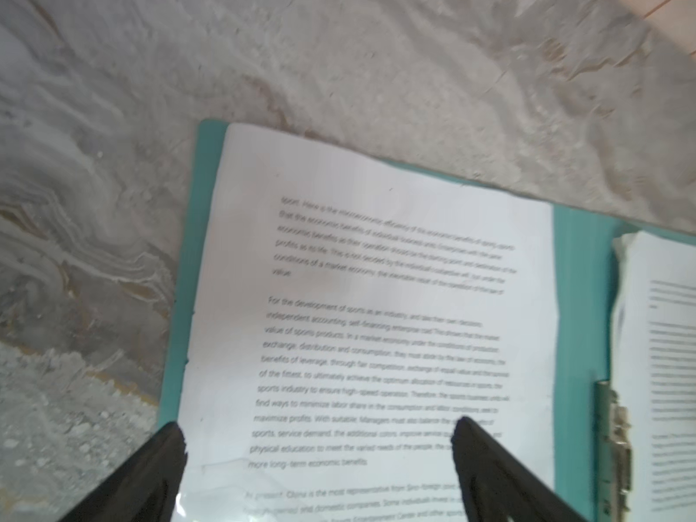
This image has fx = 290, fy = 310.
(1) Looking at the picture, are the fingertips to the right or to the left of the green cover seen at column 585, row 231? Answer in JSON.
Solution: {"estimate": "left"}
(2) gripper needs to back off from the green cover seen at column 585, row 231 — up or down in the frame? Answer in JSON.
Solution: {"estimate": "down"}
